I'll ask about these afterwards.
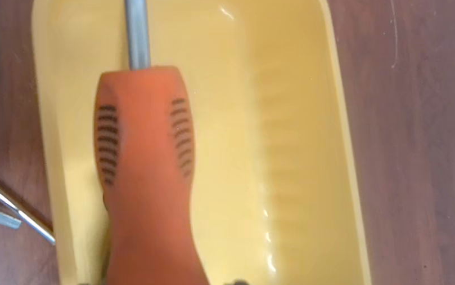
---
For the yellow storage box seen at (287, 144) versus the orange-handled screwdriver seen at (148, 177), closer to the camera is the orange-handled screwdriver.
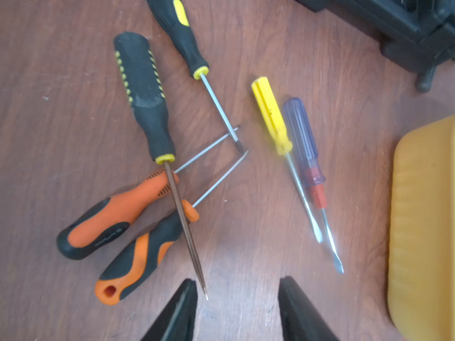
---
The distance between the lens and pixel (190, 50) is 162 mm.
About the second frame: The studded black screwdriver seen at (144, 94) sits 139 mm from the camera.
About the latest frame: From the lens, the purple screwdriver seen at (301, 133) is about 177 mm away.
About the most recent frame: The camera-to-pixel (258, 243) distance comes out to 173 mm.
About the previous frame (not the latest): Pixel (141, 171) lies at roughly 85 mm from the camera.
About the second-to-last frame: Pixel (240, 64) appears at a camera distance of 259 mm.
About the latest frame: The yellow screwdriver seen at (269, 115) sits 173 mm from the camera.
